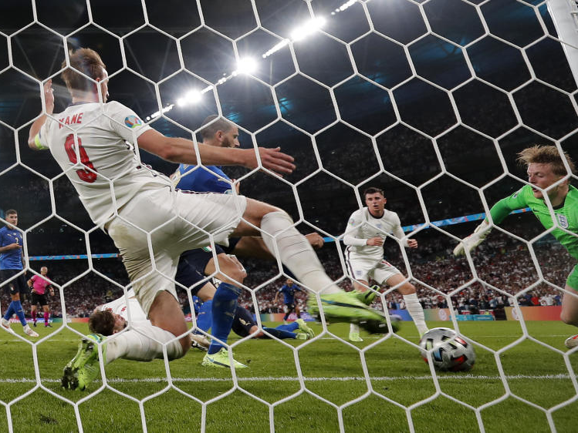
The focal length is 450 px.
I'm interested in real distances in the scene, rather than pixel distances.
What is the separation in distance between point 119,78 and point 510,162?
1145cm

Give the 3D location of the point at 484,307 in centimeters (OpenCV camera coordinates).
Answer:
(423, 198, 981)

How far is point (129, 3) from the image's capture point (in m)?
9.53

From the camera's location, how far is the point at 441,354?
232 cm

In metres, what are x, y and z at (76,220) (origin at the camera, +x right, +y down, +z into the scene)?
(-8.04, 0.16, 16.65)

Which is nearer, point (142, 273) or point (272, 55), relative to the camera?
point (142, 273)

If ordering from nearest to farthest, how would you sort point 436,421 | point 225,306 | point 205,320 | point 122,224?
point 436,421
point 122,224
point 225,306
point 205,320

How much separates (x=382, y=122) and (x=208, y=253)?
1267 centimetres

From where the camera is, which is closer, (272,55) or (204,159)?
(204,159)

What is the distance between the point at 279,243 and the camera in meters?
1.75

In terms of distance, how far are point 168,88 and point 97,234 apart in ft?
24.8

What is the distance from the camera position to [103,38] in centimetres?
1066

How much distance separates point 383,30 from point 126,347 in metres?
12.2

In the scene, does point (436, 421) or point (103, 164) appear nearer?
point (436, 421)

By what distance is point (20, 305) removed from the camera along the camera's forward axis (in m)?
5.15

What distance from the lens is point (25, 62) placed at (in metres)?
11.0

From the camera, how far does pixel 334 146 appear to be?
14.9 meters

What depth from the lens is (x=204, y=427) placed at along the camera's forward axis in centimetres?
122

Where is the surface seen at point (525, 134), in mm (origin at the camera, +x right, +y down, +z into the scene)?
(6508, -2270, 12519)

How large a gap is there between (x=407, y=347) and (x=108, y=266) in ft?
50.3

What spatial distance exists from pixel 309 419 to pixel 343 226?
532 inches

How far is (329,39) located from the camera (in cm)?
1241

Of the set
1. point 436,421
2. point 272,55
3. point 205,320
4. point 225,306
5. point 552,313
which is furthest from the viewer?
point 272,55
